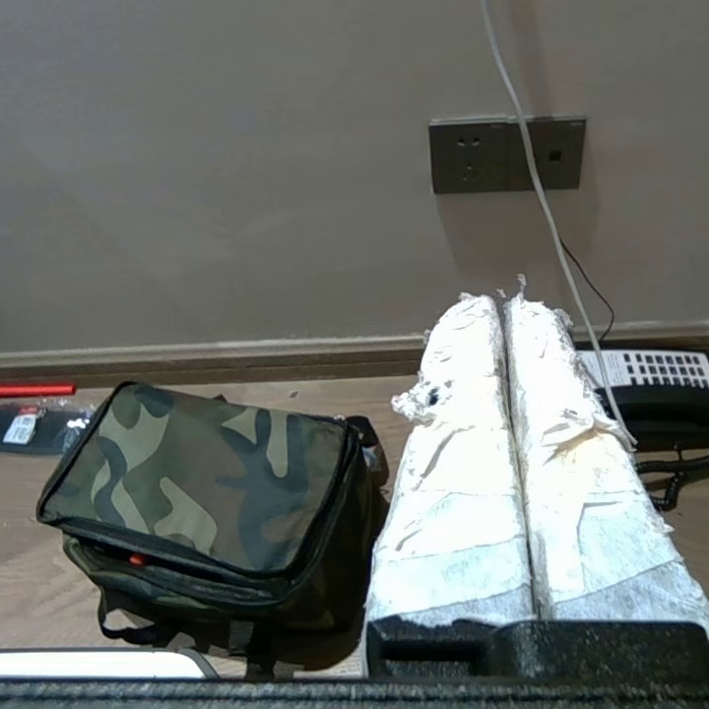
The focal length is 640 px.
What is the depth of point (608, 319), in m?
0.942
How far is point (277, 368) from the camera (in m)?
0.995
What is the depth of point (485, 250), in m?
0.853
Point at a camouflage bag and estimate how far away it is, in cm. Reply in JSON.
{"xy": [209, 498], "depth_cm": 67.2}
